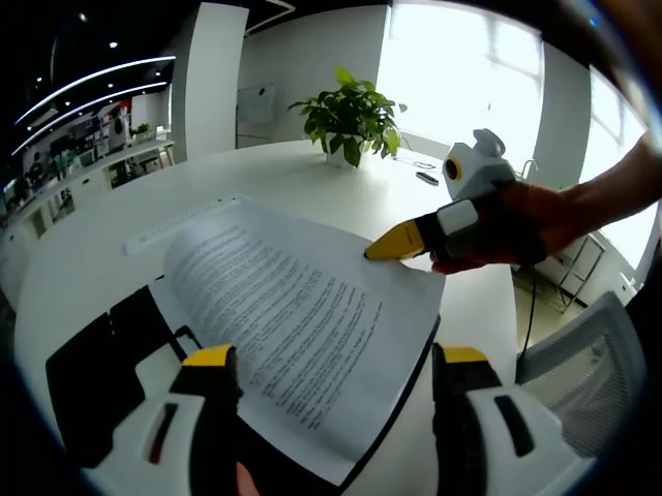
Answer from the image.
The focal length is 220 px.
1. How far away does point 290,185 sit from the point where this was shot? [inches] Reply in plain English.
Relative to the camera, point 290,185 sits at a depth of 21.6 inches.
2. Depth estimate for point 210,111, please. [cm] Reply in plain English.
The camera sees point 210,111 at a depth of 195.5 centimeters.
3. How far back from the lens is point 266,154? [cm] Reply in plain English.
The depth of point 266,154 is 86.7 centimeters.
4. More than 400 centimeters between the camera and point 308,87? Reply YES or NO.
NO
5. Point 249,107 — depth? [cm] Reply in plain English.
Point 249,107 appears at a camera distance of 262.4 centimeters.
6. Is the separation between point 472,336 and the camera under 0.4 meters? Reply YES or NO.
YES
